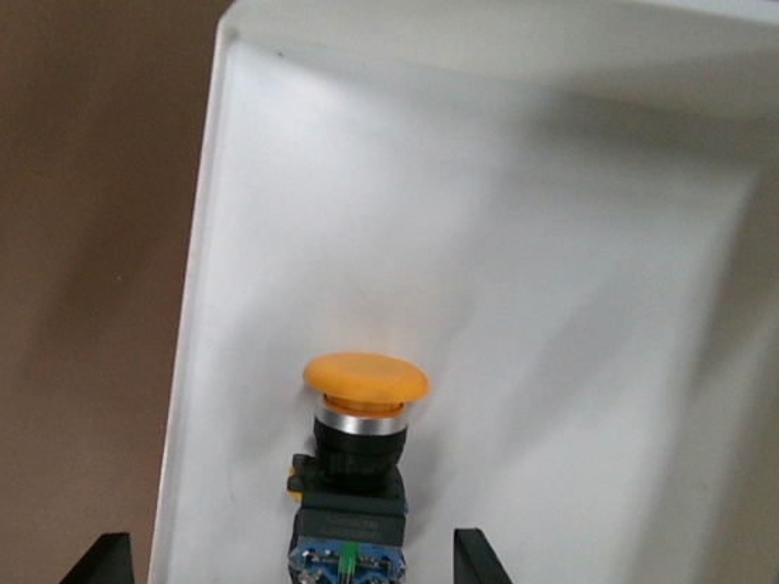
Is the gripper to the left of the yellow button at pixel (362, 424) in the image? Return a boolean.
True
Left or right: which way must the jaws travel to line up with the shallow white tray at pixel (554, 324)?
right
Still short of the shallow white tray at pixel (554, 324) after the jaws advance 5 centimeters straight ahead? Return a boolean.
False
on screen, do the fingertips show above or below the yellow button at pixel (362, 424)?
Below
